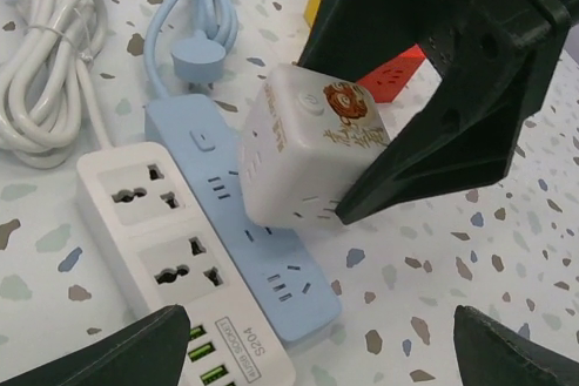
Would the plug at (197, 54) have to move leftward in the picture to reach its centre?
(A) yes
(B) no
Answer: B
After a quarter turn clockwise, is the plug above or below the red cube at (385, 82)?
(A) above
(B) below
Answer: A
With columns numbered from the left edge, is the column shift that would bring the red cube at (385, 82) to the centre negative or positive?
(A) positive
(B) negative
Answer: B
